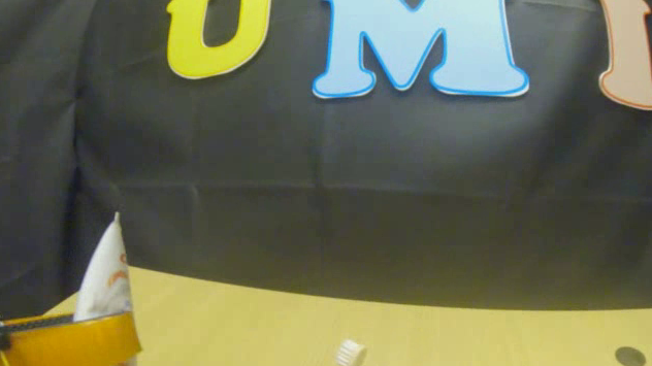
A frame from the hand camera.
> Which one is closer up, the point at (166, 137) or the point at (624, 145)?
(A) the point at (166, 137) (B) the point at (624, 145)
(B) the point at (624, 145)
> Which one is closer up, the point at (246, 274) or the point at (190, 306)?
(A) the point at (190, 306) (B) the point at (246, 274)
(A) the point at (190, 306)
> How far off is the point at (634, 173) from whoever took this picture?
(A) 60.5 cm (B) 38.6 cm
(B) 38.6 cm
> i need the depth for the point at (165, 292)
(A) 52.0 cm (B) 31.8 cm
(A) 52.0 cm
